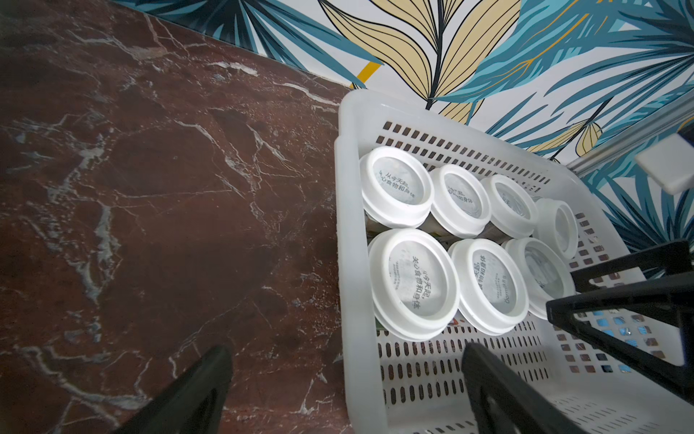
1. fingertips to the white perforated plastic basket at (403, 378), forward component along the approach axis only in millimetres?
65 mm
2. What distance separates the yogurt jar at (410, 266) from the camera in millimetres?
179 mm
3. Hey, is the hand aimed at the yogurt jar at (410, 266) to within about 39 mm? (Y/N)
N
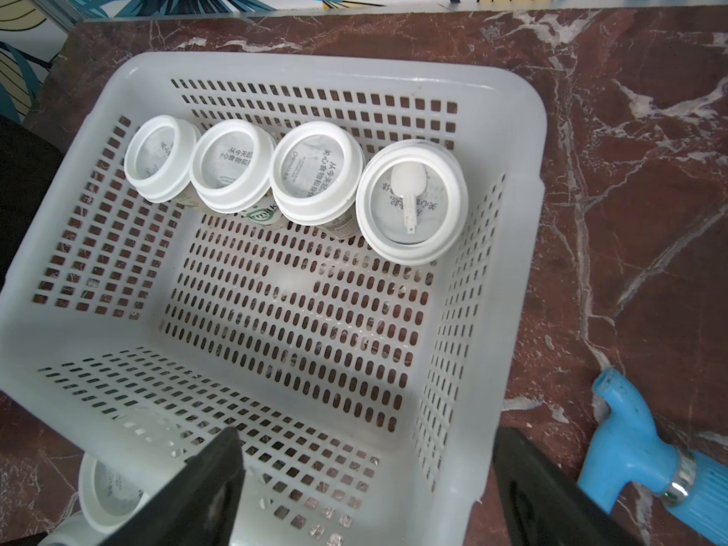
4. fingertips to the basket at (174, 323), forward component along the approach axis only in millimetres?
190 mm
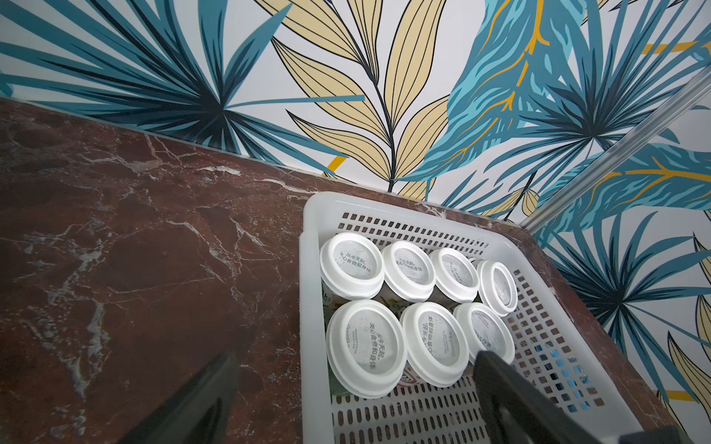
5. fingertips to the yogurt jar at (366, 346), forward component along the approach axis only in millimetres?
82 mm
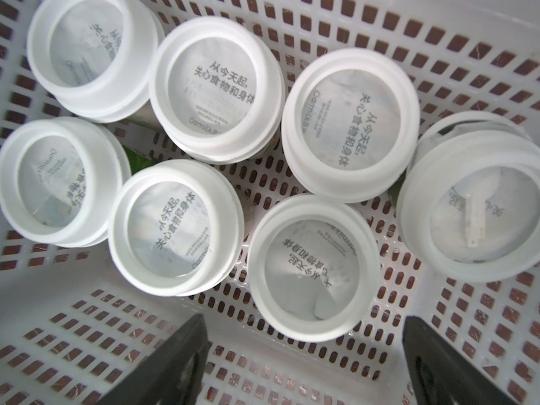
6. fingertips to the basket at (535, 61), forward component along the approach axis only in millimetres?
51 mm
